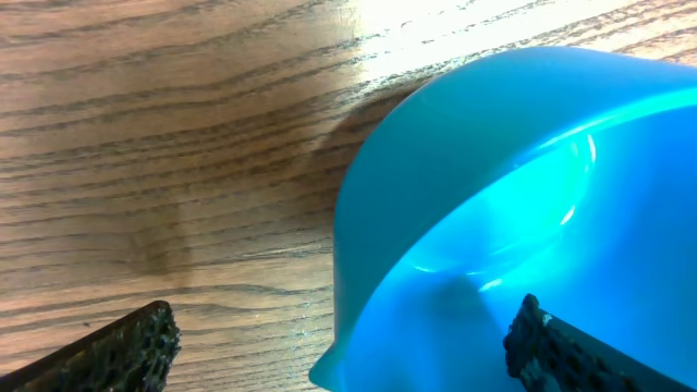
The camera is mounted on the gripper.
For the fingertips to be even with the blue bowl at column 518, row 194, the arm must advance 27 millimeters.
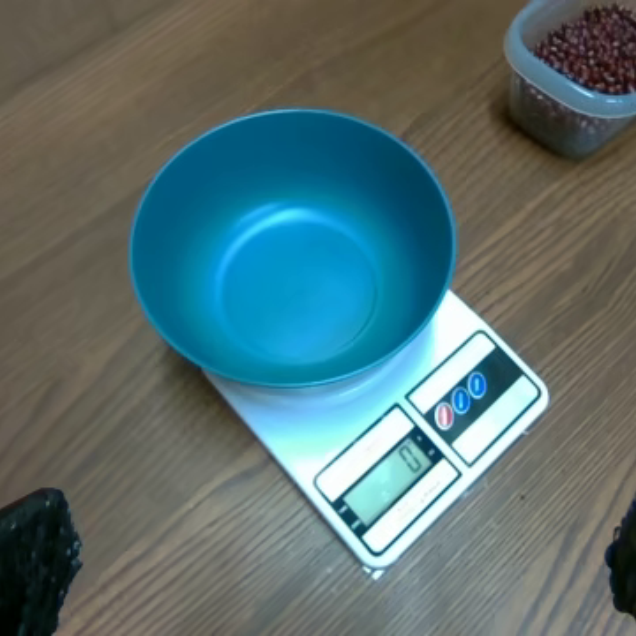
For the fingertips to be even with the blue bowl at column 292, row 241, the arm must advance 281 millimeters.
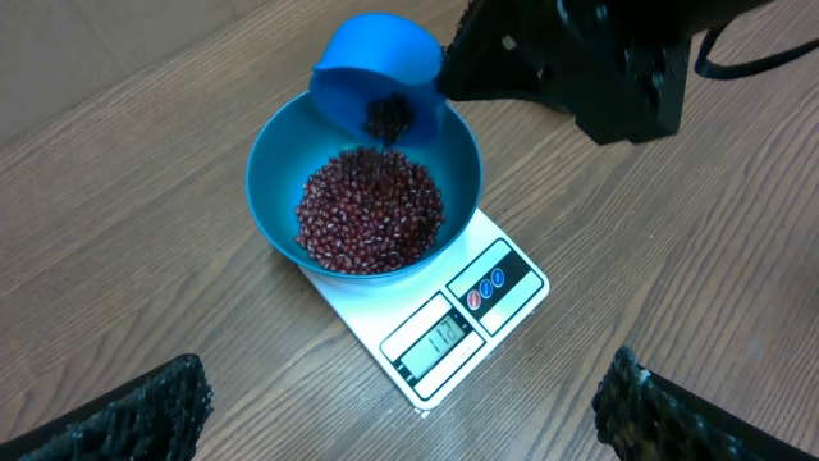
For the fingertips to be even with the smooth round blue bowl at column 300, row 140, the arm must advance 269 millimeters.
